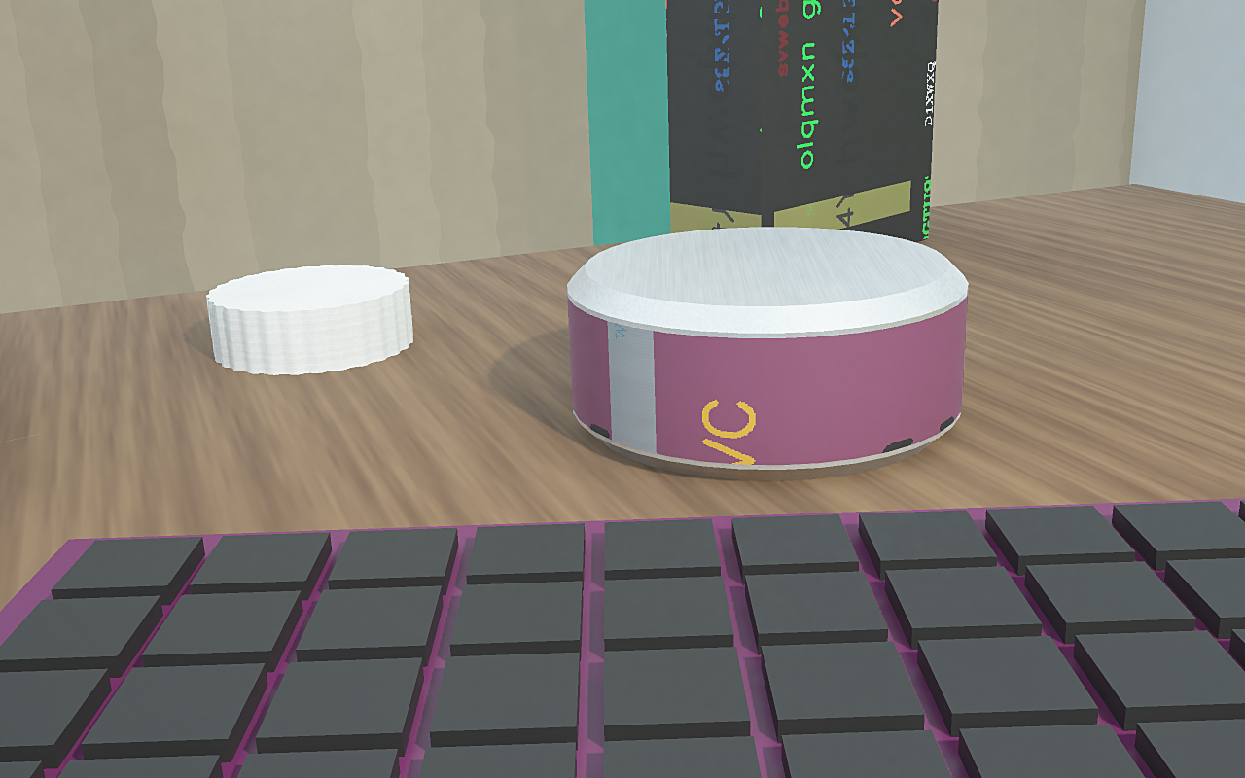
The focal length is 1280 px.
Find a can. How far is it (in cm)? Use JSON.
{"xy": [767, 351], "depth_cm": 23.6}
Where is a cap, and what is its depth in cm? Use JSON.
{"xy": [310, 319], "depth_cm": 32.2}
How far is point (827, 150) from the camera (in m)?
0.41
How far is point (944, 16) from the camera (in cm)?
375.9
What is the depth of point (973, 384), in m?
0.30
